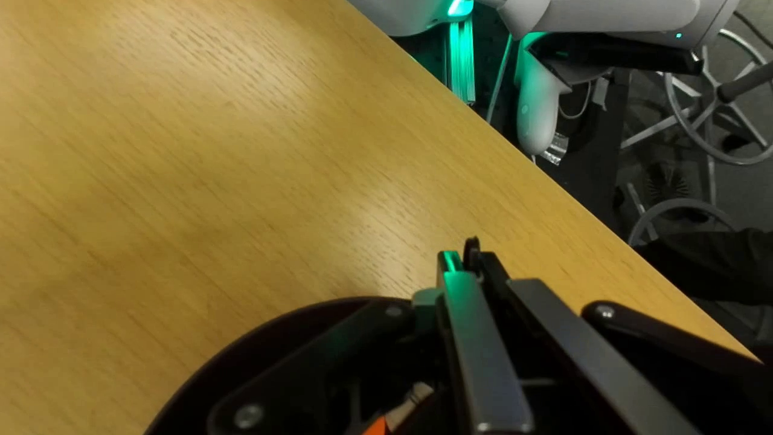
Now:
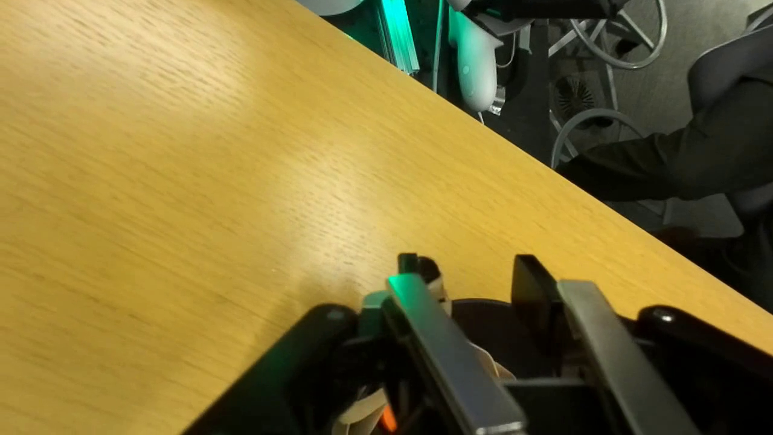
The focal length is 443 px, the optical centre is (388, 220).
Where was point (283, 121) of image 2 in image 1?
[300, 101]
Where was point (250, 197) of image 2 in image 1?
[246, 166]
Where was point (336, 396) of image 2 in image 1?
on the gripper
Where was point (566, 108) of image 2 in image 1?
[656, 195]
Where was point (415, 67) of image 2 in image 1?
[471, 99]
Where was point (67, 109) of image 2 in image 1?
[99, 50]
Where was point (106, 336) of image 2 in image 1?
[66, 265]
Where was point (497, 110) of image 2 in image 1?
[556, 160]
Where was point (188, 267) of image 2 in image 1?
[164, 219]
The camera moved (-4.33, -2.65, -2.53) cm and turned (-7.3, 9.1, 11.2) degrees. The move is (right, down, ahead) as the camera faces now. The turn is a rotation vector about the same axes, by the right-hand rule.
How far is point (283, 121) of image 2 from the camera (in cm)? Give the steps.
Same point in image 1: (300, 101)
Lens distortion: small
Without the rotation = (300, 101) rotated by (7.3, -9.1, -11.2) degrees = (189, 59)
Shift in x = 189 − 283 = -94 px
Pixels from centre = 189 − 388 = -199 px
Depth = (focal length × move right − pixels from centre × move ahead) / shift = (443 × (-4.33) − (-199) × (-2.53)) / (-94) = (-1918.19 − 503.47) / (-94) = -2421.66 / (-94) = 25.8 cm
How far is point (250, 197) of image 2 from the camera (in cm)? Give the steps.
Same point in image 1: (246, 166)
Lens distortion: small
Without the rotation = (246, 166) rotated by (7.3, -9.1, -11.2) degrees = (145, 141)
Shift in x = 145 − 250 = -105 px
Pixels from centre = 145 − 388 = -243 px
Depth = (focal length × move right − pixels from centre × move ahead) / shift = (443 × (-4.33) − (-243) × (-2.53)) / (-105) = (-1918.19 − 614.79) / (-105) = -2532.98 / (-105) = 24.1 cm
